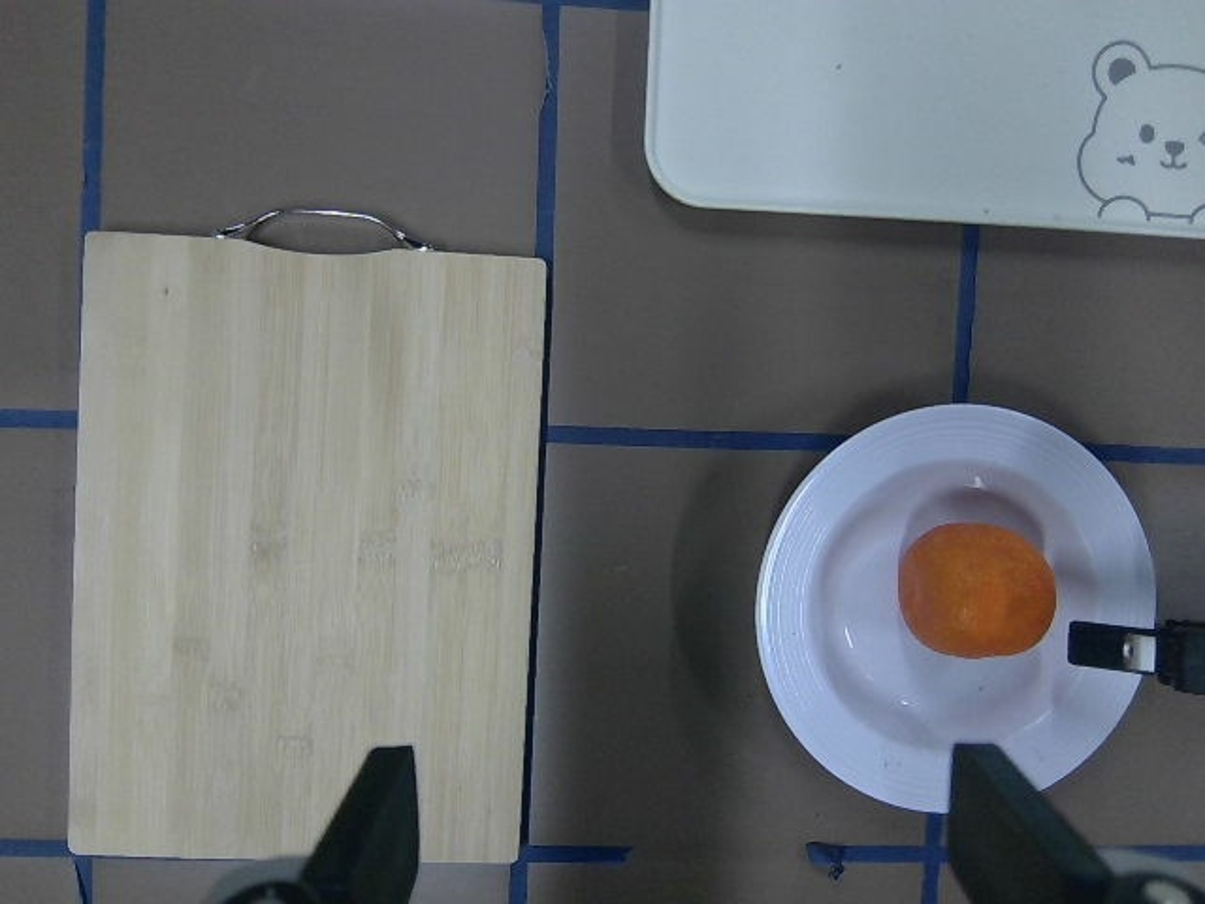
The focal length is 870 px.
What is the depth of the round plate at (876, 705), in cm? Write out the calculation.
Actual span ≈ 22.4 cm
Edge pixels: (759, 651), (1149, 559)
Apparent span = √((1149 − 759)² + (651 − 559)²) = 401 px
Depth = focal length × actual span / apparent span = 870 × 22.4 / 401 = 48.6 cm
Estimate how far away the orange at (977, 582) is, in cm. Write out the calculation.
Actual span ≈ 6.8 cm
Edge pixels: (977, 524), (977, 656)
Apparent span = 656 − 524 = 132 px
Depth = focal length × actual span / apparent span = 870 × 6.8 / 132 = 44.8 cm
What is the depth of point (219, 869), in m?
0.485
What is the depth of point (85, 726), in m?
0.467
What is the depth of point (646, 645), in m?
0.496
